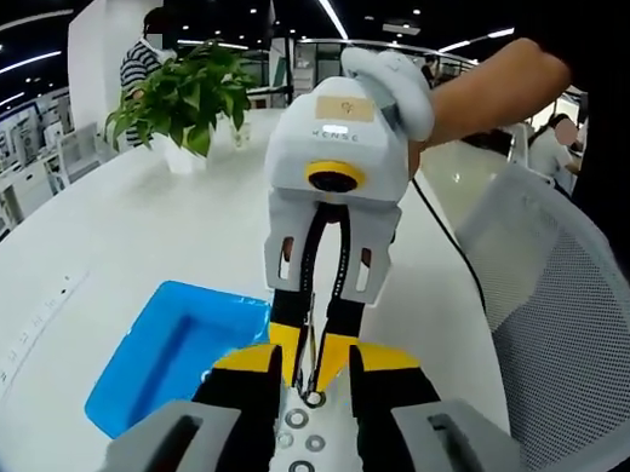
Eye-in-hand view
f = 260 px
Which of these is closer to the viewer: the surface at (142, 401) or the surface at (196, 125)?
The surface at (142, 401)

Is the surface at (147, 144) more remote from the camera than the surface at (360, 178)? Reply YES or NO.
YES

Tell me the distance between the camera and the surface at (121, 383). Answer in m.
0.147 metres

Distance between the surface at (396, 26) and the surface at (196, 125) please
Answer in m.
5.484 metres

